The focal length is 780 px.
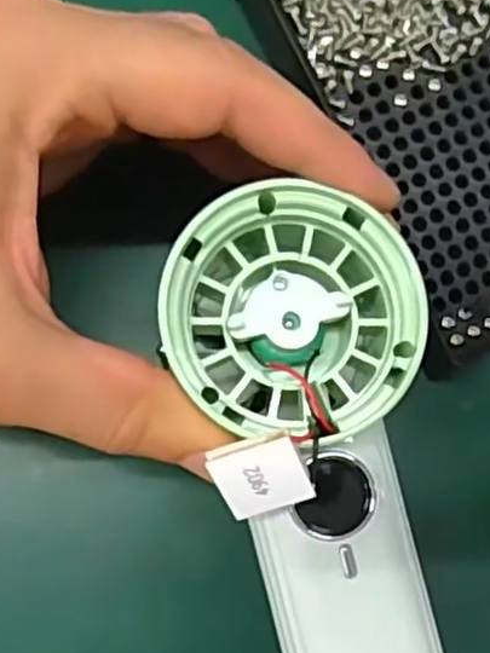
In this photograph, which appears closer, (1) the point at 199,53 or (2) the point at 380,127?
(1) the point at 199,53

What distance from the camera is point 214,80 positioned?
172 mm

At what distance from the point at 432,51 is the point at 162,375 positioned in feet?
0.454

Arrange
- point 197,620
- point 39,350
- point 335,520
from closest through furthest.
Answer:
point 39,350 → point 335,520 → point 197,620

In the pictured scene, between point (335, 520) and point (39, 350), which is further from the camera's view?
point (335, 520)

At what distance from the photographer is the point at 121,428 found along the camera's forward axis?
6.80 inches

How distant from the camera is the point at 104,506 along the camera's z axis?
232 mm

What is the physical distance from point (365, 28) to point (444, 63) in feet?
0.084

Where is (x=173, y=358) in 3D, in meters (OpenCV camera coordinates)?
(-0.016, 0.008, 0.179)

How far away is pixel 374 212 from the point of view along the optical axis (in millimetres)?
190

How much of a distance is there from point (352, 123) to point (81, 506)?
13.8 cm

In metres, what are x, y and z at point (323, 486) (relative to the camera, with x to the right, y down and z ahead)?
(0.019, 0.040, 0.190)

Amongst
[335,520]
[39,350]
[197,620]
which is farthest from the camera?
[197,620]

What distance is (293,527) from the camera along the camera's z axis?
189 mm

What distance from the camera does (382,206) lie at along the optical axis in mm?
191

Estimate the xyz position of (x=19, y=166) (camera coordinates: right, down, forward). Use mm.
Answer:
(-43, -30, 164)

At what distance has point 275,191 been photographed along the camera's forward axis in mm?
190

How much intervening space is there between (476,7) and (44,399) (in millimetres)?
178

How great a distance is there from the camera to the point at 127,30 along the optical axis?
16.6 centimetres

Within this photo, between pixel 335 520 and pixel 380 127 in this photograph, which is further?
pixel 380 127

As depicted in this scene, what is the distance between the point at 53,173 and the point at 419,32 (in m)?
0.116

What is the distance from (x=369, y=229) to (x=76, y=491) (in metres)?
0.114

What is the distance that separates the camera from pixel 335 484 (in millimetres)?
190
